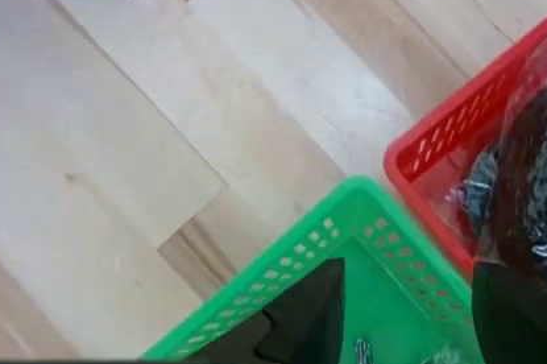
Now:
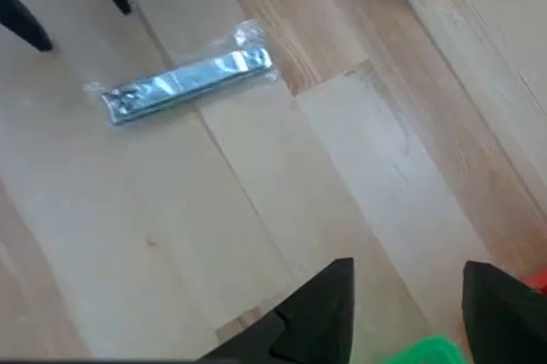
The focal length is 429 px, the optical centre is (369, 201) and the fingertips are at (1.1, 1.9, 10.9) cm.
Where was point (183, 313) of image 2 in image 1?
[120, 239]
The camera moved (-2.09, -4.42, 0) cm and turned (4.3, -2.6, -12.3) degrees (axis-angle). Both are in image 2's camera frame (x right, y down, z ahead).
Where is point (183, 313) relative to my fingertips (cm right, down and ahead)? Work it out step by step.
In image 1: (120, 239)
Lens distortion: small
Without the rotation = (120, 239) rotated by (-4.3, 2.6, 12.3) degrees = (138, 219)
Disparity in y = 219 - 313 = -94 px
Pixels from centre = 219 - 201 = 18 px
Depth = (focal length · move down - pixels from centre · move ahead) / disparity = (429 · (-4.42) - 18 · 0) / (-94) = (-1896.18 - 0) / (-94) = -1896.18 / (-94) = 20.2 cm
Right of the camera = (x - centre x) · depth / focal length = (183 - 369) · 20.2 / 429 = -8.8 cm
Down from the camera = (y - centre y) · depth / focal length = (313 - 201) · 20.2 / 429 = 5.3 cm
Offset = (right, down, depth) - fingertips = (-8.8, 5.3, 20.2) - (1.1, 1.9, 10.9) = (-9.9, 3.4, 9.3) cm
Between the fingers? no
